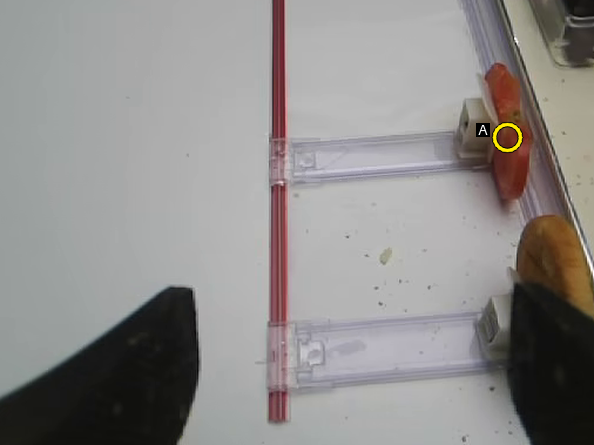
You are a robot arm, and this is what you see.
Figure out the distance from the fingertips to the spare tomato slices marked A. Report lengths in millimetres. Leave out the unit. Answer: 263
